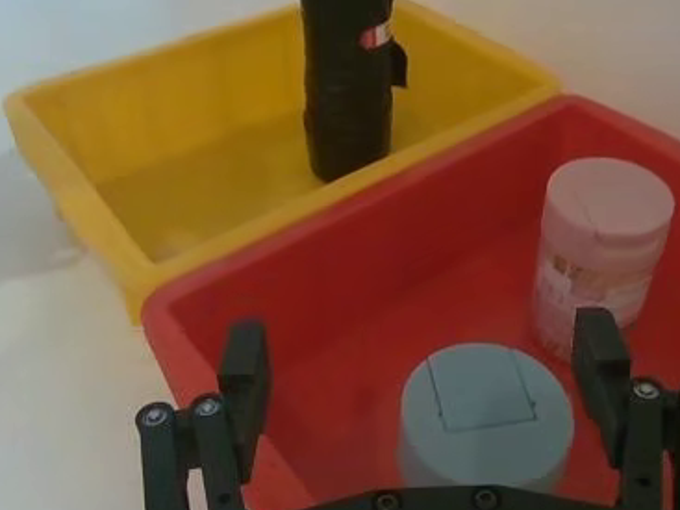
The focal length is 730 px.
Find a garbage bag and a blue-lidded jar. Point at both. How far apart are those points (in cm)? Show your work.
Garbage bag: pixel (347, 32), depth ≈ 35.1 cm
Blue-lidded jar: pixel (486, 414), depth ≈ 20.0 cm
Difference in the image plane ≈ 14.4 cm
Depth difference = 35.1 − 20.0 = 15.1 cm
Straight-line distance = √(difference in the image plane² + depth difference²) = √(14.4² + 15.1²) = 20.9 cm
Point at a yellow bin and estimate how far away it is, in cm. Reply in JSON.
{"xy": [132, 119], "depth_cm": 39.6}
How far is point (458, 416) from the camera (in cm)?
20.1
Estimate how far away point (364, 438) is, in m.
0.283
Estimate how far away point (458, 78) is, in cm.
41.6
